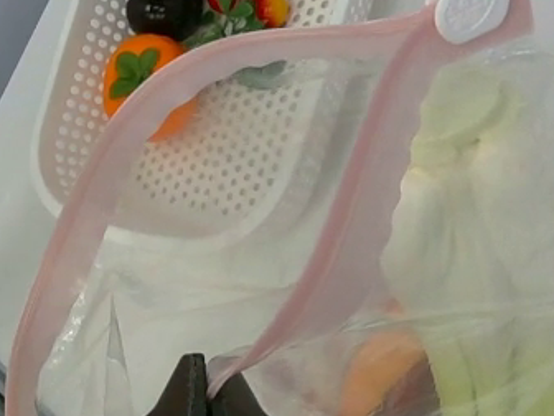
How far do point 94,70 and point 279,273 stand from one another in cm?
23.5

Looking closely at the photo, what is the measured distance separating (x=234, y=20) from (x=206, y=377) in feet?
1.460

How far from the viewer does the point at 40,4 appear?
727mm

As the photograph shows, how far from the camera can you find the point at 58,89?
0.524m

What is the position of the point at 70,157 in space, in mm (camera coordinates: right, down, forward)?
(-172, -42, 531)

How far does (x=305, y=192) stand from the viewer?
0.459m

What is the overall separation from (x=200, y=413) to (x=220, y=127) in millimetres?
445

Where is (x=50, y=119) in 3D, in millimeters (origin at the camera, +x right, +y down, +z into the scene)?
(-184, -71, 519)

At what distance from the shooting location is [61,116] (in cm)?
52.7

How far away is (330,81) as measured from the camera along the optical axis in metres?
0.495

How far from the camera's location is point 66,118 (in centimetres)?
53.0

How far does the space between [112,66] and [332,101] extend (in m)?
0.181

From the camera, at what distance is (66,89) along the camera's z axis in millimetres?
530

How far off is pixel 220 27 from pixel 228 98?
0.189 ft

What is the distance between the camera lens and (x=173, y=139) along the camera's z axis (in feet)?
1.778

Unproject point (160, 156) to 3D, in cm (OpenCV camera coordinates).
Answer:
(-10.0, -4.4, 55.7)

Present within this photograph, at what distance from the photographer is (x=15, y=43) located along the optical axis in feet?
2.363
